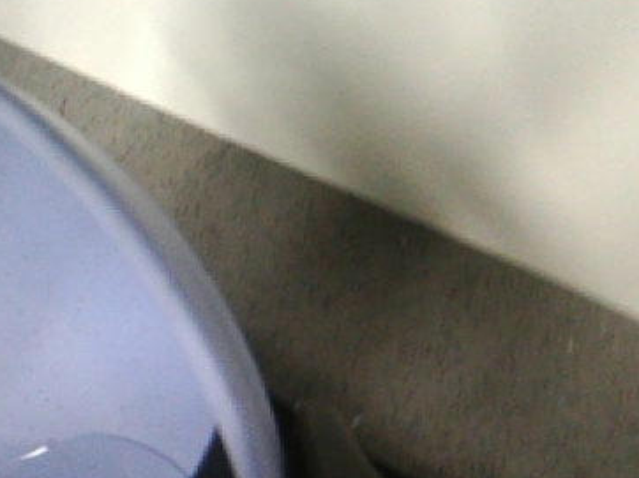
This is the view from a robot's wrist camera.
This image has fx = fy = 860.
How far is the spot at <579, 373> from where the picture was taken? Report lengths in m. 0.35m.
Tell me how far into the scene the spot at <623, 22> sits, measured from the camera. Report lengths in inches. 11in.
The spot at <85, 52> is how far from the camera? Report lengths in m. 0.46m.
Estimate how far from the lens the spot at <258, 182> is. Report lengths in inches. 17in.
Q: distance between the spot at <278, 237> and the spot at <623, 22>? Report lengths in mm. 188mm.
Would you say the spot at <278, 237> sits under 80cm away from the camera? Yes.
